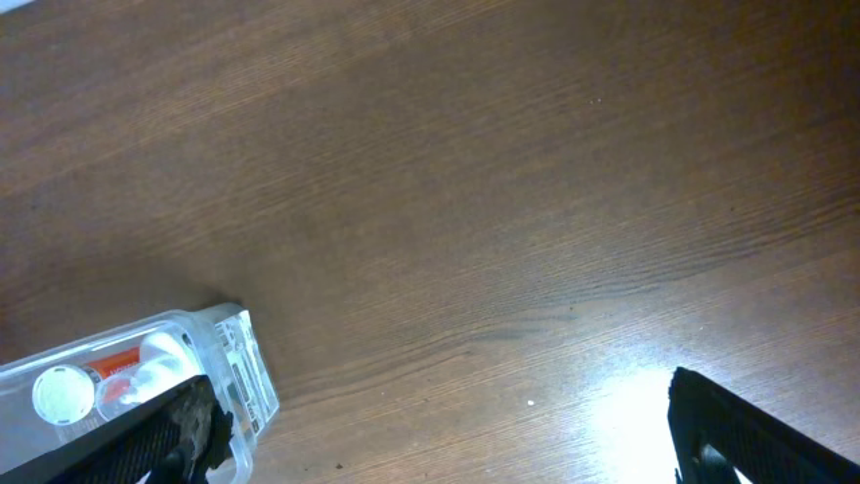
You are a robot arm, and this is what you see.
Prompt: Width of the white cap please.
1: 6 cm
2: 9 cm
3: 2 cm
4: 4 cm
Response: 4

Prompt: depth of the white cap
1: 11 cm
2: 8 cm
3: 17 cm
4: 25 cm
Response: 4

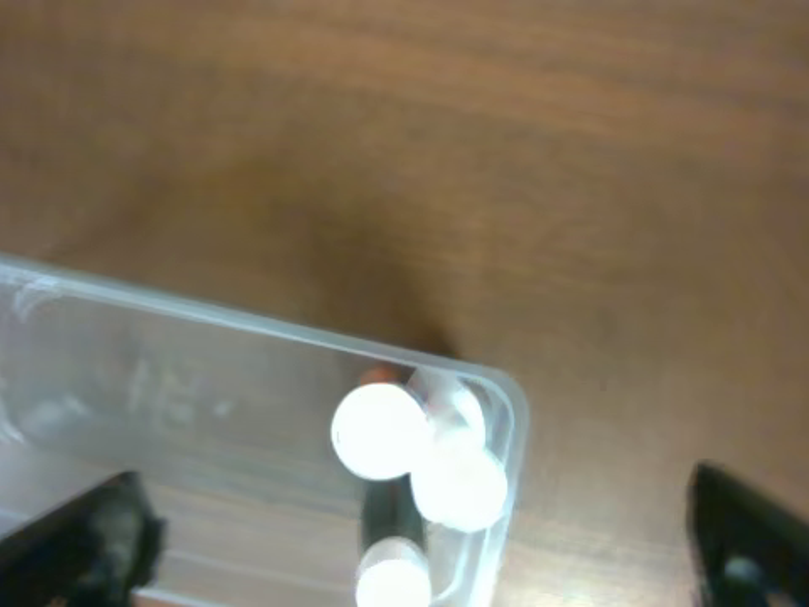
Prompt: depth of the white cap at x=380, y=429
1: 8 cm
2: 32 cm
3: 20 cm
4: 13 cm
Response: 3

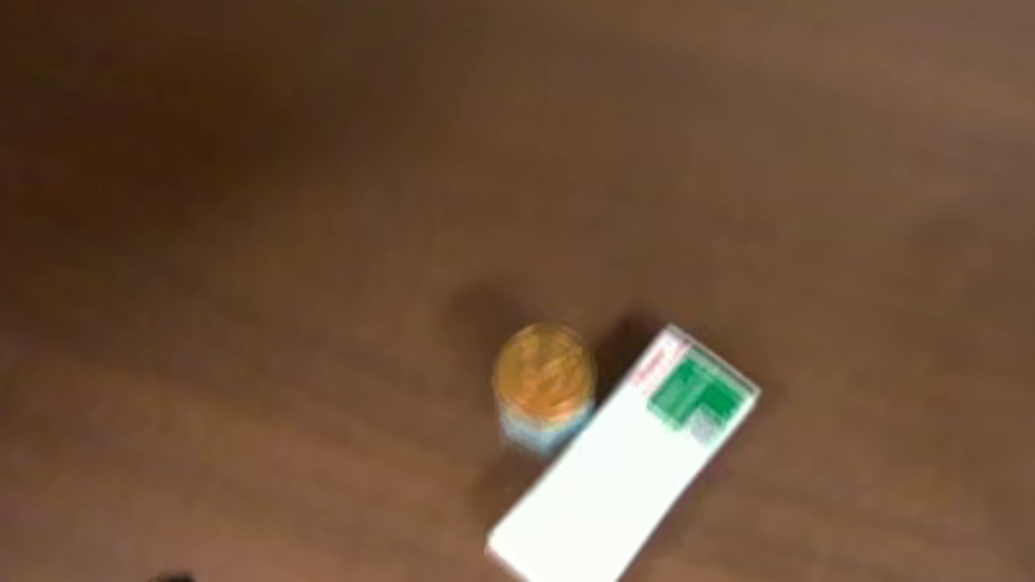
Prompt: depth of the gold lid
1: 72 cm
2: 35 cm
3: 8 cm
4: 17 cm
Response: 2

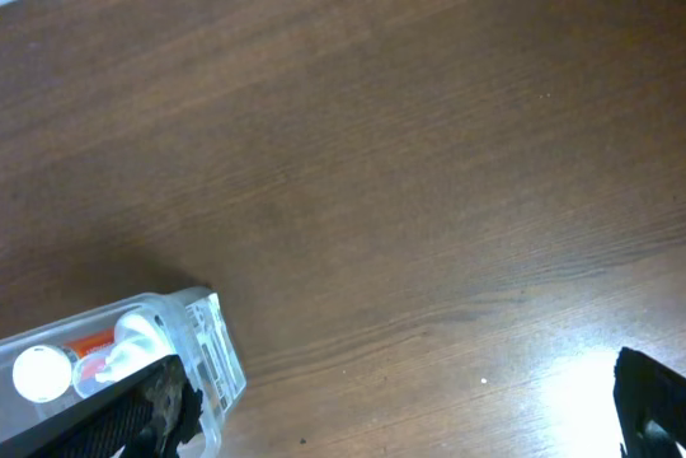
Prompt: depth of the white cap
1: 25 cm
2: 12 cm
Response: 1

